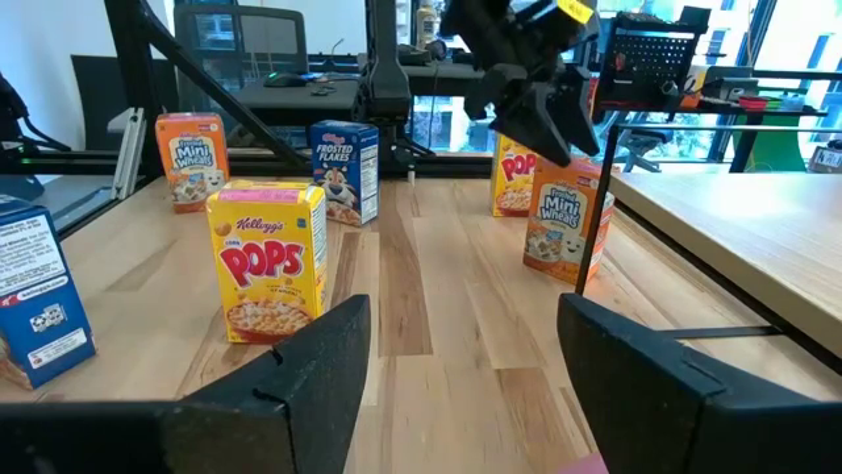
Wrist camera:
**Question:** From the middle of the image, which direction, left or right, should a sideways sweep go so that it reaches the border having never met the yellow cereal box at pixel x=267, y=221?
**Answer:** right

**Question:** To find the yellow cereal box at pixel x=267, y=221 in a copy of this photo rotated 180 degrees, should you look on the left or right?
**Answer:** right

